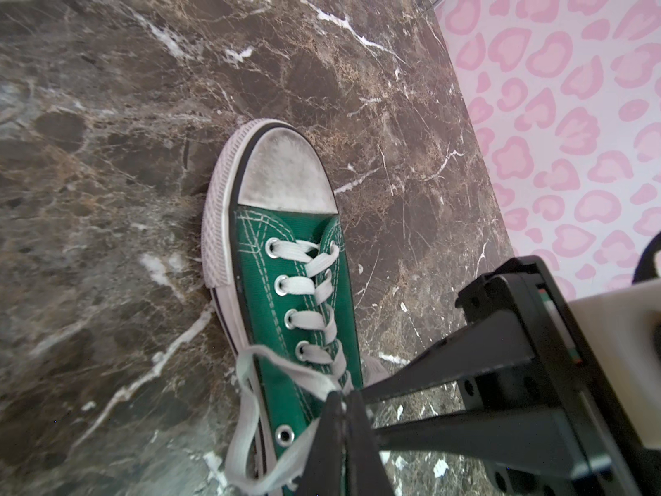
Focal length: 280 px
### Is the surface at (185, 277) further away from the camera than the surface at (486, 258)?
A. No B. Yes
A

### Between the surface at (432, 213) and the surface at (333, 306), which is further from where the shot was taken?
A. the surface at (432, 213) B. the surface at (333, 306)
A

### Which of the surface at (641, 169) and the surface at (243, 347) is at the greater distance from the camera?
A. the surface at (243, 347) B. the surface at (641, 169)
B

